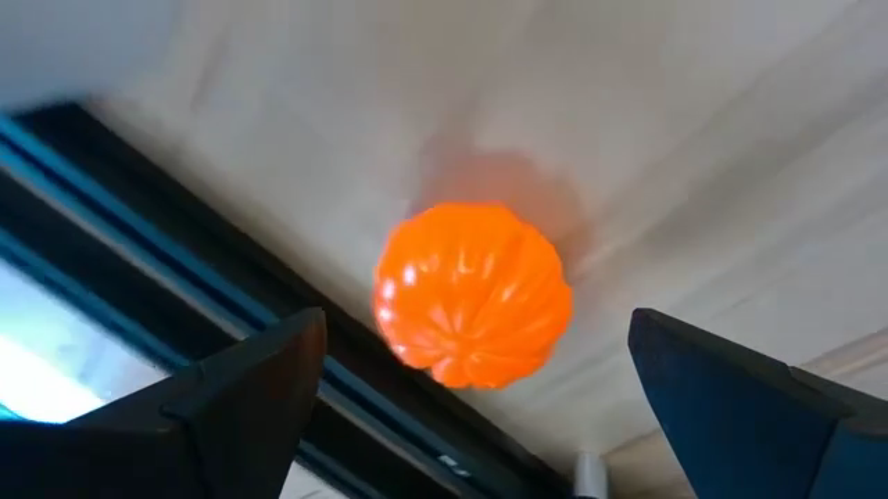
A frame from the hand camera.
[request] How much distance separates the camera from the orange ribbed toy fruit at (472, 312), in centimeters?
[reply] 10.0 centimetres
[request] You're looking through the wrist camera. How would you move to aim straight at the orange ribbed toy fruit at (472, 312), in centimeters?
[reply] 0.5 centimetres to the left, then 0.9 centimetres up
